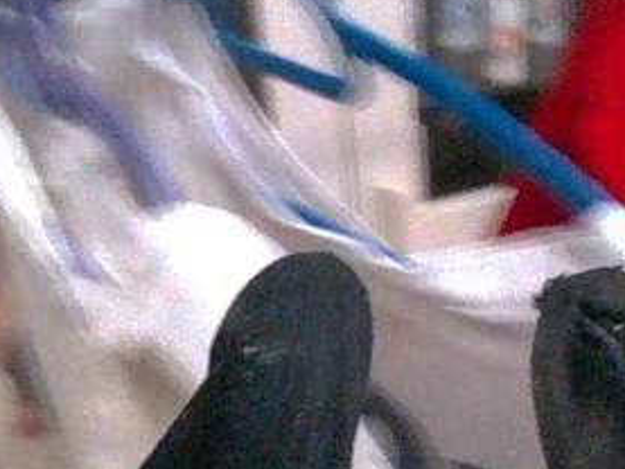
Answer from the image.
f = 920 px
The point at [599, 296] to the point at [233, 127], how far (centimetres)? Round it. 21
From the point at [183, 192], how far is the point at [168, 30] (centimetres)? Round it. 5
how far away is the point at [233, 127] from the camera in this shot
I need it in centimetres. Round it. 28
is the camera less than 5 cm away from the point at [599, 296] no
